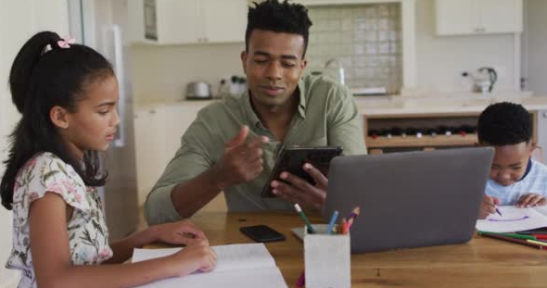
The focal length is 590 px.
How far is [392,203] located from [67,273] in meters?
0.60

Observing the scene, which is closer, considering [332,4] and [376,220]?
[376,220]

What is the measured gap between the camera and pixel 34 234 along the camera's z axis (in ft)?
3.38

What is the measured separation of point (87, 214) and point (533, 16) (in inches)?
221

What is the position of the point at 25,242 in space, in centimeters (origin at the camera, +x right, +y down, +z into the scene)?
(-49, 20, 117)

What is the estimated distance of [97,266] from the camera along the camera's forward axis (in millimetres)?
1060

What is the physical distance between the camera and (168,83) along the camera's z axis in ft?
19.2

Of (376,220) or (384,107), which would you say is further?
(384,107)

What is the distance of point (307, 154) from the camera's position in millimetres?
1341

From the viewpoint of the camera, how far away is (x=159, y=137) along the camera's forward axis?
16.1 feet

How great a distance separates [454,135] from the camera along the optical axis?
3.36m

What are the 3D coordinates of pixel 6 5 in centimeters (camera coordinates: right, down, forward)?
(-112, -58, 248)

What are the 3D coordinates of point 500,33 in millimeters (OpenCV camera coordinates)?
(2180, -1061, 5655)

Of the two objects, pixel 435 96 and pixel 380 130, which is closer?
pixel 380 130

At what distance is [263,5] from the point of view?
6.01ft

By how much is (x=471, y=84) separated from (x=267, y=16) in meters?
4.47

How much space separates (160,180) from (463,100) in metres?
3.08

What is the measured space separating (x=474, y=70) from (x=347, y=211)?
16.7 feet

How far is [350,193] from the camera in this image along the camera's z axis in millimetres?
1106

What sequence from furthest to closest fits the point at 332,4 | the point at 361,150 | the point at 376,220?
the point at 332,4
the point at 361,150
the point at 376,220

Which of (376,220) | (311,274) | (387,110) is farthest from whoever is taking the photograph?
(387,110)

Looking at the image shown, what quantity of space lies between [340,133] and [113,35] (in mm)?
2190

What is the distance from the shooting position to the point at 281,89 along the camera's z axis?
177 cm
